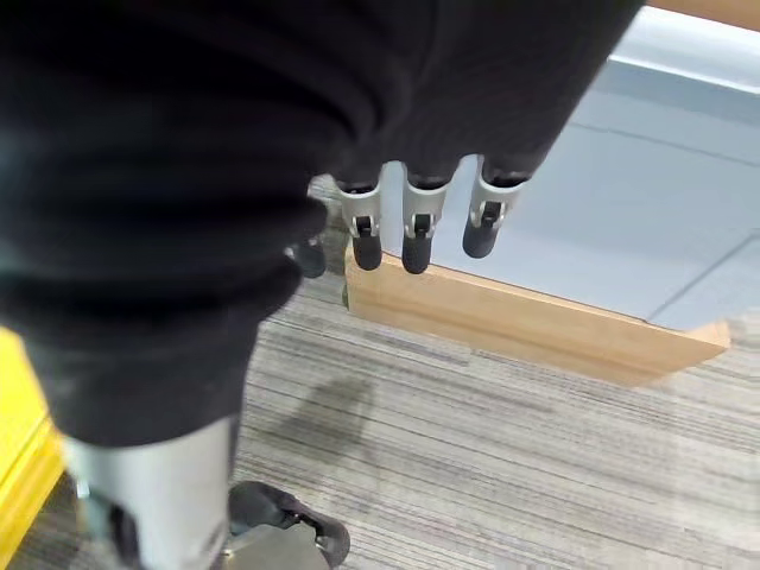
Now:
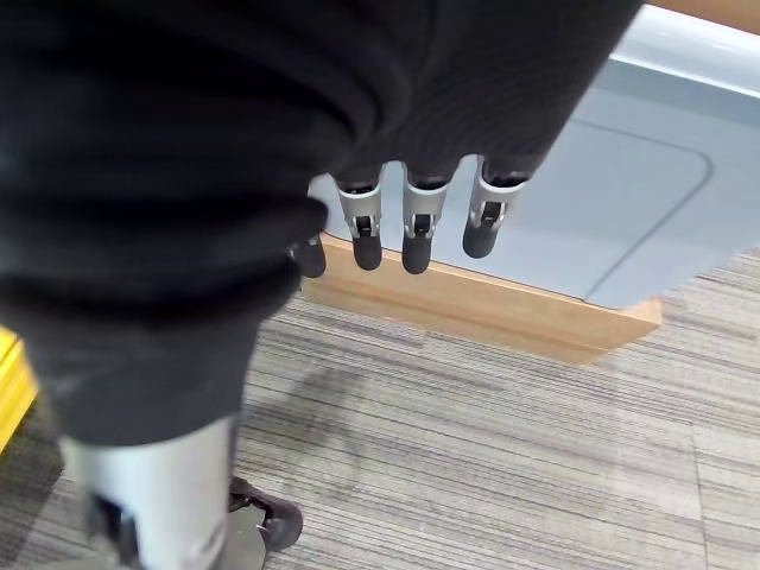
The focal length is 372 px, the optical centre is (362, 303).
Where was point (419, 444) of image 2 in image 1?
[468, 466]
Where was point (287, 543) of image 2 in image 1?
[336, 562]
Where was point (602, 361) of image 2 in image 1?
[658, 384]
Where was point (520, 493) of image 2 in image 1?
[574, 521]
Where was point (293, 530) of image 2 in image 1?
[342, 549]
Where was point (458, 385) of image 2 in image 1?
[506, 405]
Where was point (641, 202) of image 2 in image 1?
[722, 226]
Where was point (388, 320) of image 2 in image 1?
[433, 336]
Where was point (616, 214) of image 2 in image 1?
[694, 237]
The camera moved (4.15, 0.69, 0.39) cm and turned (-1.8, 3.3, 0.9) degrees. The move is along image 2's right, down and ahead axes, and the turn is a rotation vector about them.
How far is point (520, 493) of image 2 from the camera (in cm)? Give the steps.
In image 1: (574, 521)
Lens distortion: small
Corrected for the turn = (574, 521) rotated by (1.8, -3.3, -0.9) degrees = (546, 496)
Parallax in x = 546 - 520 = 26 px
Pixels from centre = 546 - 362 = 184 px
Depth = (focal length · move right - pixels from centre · move ahead) / parallax = (372 · 4.15 - 184 · 0.39) / 26 = (1543.8 - 71.76) / 26 = 1472.04 / 26 = 56.6 cm
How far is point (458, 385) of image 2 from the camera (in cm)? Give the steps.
In image 1: (506, 405)
Lens distortion: small
Corrected for the turn = (506, 405) rotated by (1.8, -3.3, -0.9) degrees = (482, 389)
Parallax in x = 482 - 458 = 24 px
Pixels from centre = 482 - 362 = 120 px
Depth = (focal length · move right - pixels from centre · move ahead) / parallax = (372 · 4.15 - 120 · 0.39) / 24 = (1543.8 - 46.8) / 24 = 1497 / 24 = 62.4 cm
